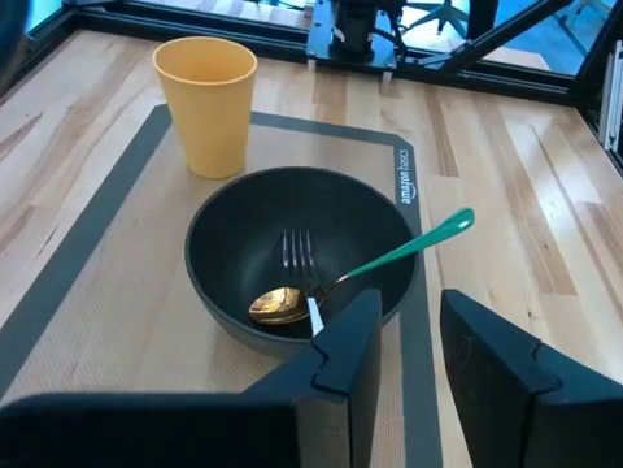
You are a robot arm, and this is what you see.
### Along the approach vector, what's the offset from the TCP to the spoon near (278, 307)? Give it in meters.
0.170m more.

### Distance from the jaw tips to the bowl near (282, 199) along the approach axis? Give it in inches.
Around 9.0in to go.

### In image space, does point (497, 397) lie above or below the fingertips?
In the photo, point (497, 397) is below the fingertips.

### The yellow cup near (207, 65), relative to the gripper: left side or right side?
Should be left.

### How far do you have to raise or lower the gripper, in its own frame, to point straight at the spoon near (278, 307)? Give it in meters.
Move the gripper 0.094m down.

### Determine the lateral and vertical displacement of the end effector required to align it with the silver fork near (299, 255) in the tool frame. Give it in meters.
Go 0.072m left and 0.074m down.

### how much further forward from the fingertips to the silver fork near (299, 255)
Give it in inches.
8.6in along the approach axis.

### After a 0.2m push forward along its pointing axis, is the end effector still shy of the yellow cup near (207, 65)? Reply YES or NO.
YES.

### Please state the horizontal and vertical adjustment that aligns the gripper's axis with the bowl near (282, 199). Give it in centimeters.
Shift 8.5cm left and 3.0cm down.

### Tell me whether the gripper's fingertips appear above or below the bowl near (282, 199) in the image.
In the image, the gripper's fingertips are below the bowl near (282, 199).

